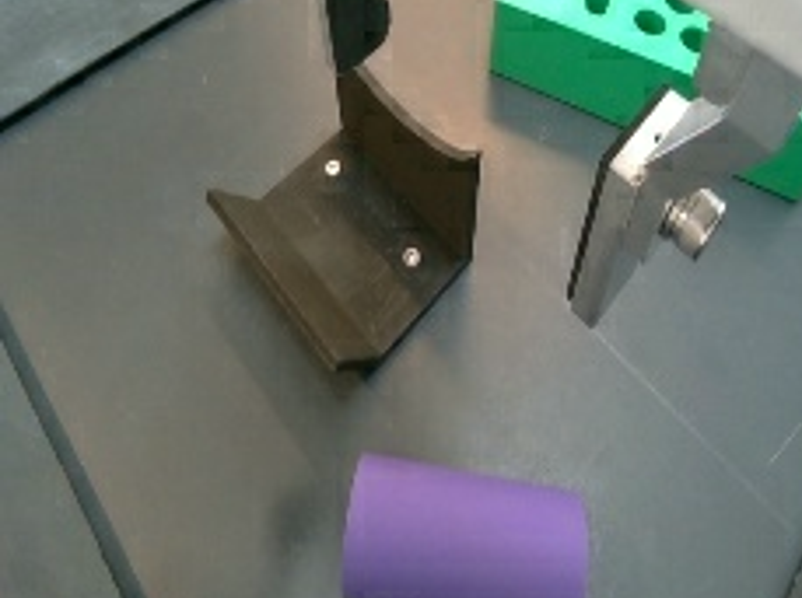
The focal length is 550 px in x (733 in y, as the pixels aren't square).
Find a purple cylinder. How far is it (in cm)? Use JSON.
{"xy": [492, 554], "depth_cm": 22.2}
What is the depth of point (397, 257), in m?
0.337
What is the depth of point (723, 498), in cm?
28.2
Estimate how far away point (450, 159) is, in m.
0.299
